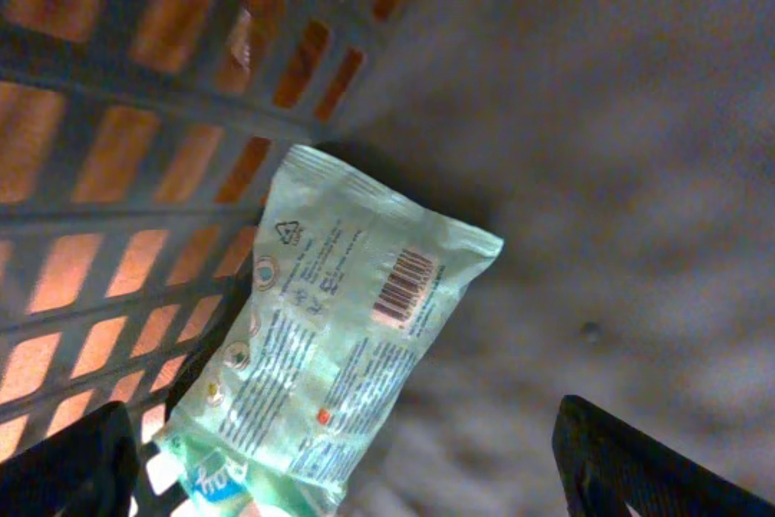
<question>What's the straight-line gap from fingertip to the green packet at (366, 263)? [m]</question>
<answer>Around 0.075 metres.</answer>
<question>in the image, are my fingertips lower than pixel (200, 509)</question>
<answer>No.</answer>
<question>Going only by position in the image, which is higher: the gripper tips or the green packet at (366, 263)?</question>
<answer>The green packet at (366, 263).</answer>
